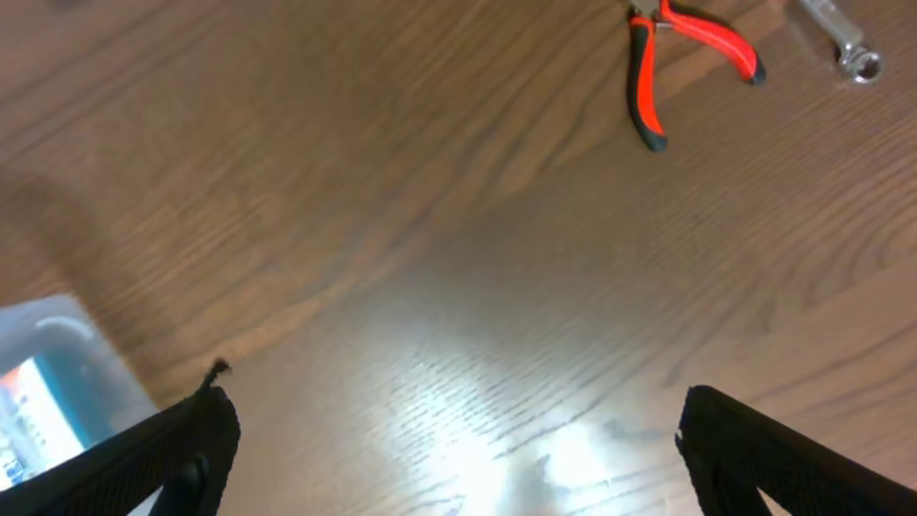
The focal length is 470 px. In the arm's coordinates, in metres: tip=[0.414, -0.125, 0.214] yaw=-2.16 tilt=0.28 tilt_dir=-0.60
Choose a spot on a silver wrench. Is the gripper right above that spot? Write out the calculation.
Silver wrench: at (857, 59)
Going straight down, the gripper lands at: (454, 258)
Error right in the image ≈ 0.246 m
Error up in the image ≈ 0.126 m
Image right, in the arm's axes = (cos(yaw), sin(yaw)) = (cos(-2.16), sin(-2.16)) = (-0.556, -0.831)
Image up, in the arm's axes = (-sin(yaw), cos(yaw)) = (0.831, -0.556)
Move = error right × image right + error up × image up = 0.246 × (-0.556, -0.831) + 0.126 × (0.831, -0.556) = (-0.032, -0.274) m
New position = tip + move = (0.414, -0.125) + (-0.032, -0.274) = (0.382, -0.399) m
Length of the move = √((-0.032)² + (-0.274)²) = 0.276 m
Lined up (within 0.02 m)? 0.276 ≥ 0.02, so no
